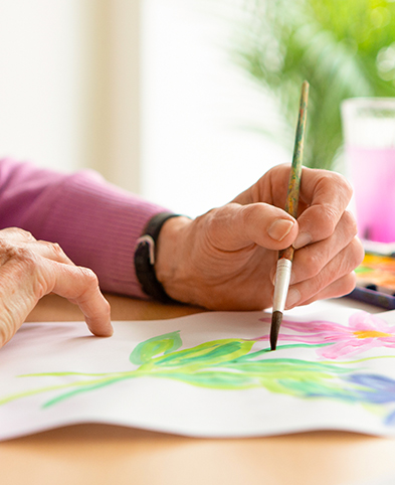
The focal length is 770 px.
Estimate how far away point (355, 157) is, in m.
0.814
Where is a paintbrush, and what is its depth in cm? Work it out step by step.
Position in the image: (292, 211)
Edge pixels: (272, 348), (307, 83)
Size in the image = √((307 − 272)² + (348 − 83)²) = 267 px
Actual size ≈ 17.5 cm
Distance from the camera = focal length × actual size / size in the image = 770 × 17.5 / 267 = 50.5 cm
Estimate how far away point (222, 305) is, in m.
0.586
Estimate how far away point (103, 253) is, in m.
0.647
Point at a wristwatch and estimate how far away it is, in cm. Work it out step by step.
Position in the image: (150, 258)
Edge pixels: (150, 296), (154, 215)
Size in the image = √((154 − 150)² + (296 − 215)²) = 81 px
Actual size ≈ 6.5 cm
Distance from the camera = focal length × actual size / size in the image = 770 × 6.5 / 81 = 61.8 cm
